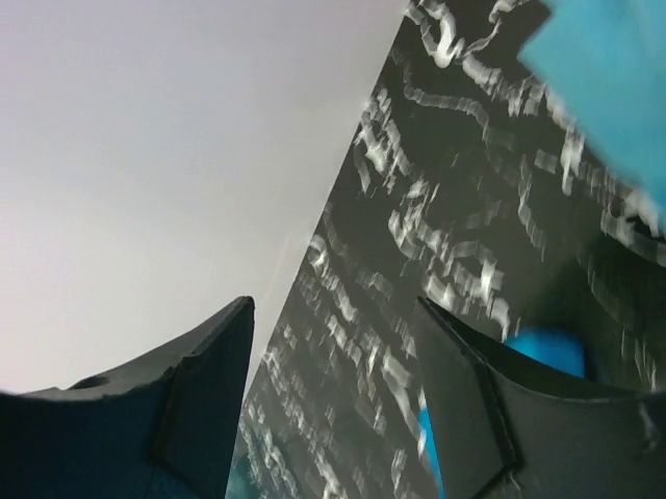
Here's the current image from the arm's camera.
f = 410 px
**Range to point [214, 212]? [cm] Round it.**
31 cm

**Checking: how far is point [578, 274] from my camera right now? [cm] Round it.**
19 cm

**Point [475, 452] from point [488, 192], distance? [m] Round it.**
0.17 m

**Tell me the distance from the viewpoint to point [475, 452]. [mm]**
84 mm

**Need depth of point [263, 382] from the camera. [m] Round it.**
0.57 m

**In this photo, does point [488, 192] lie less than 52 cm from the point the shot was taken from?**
Yes

